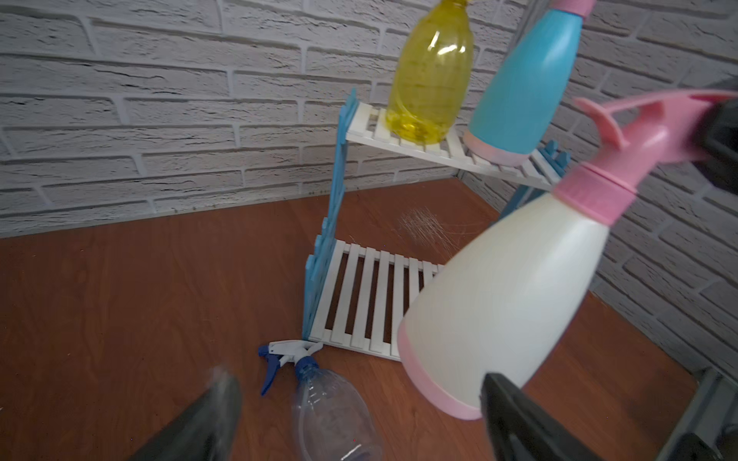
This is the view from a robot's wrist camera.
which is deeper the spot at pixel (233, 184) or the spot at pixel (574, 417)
spot at pixel (233, 184)
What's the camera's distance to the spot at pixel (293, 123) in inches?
22.4
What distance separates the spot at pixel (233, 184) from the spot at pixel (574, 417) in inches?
29.8
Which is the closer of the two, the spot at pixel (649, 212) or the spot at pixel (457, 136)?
spot at pixel (457, 136)
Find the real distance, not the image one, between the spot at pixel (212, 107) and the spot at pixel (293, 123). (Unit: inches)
6.1
